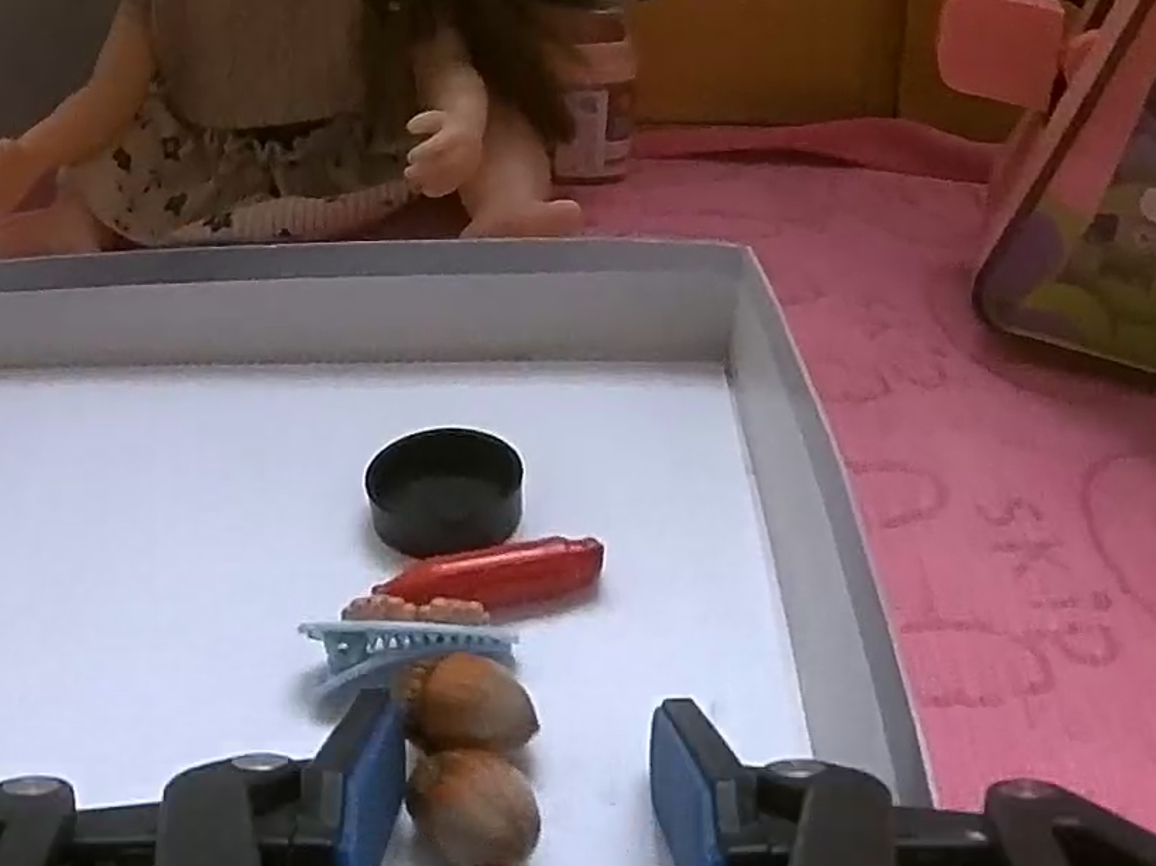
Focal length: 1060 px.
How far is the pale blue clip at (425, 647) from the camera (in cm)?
19.4
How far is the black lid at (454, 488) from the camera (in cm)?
22.9
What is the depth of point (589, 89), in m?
0.367
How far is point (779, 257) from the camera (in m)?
0.340
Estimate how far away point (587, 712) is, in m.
0.186
